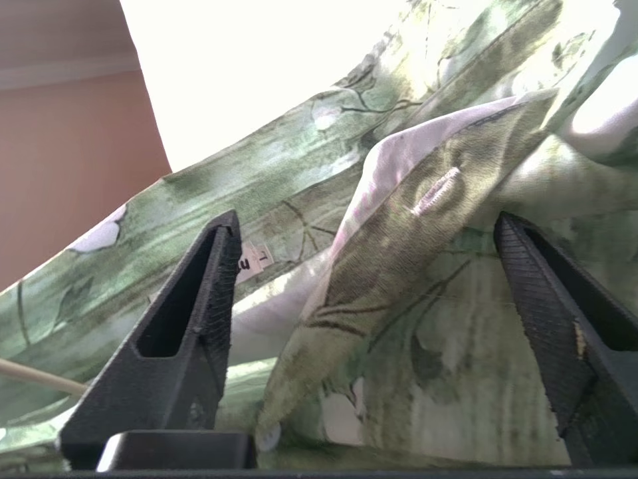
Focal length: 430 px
[request] I need to know which is nearer the camera, the point at column 197, row 144 or the point at column 6, row 79.
[reply] point at column 197, row 144
[request] please estimate depth for the point at column 4, row 217
Give it in centimetres. A rough figure will do.
[reply] 119
[request] Which object, the point at column 56, row 169 or the point at column 201, row 126, has more distance to the camera?
[reply] point at column 56, row 169
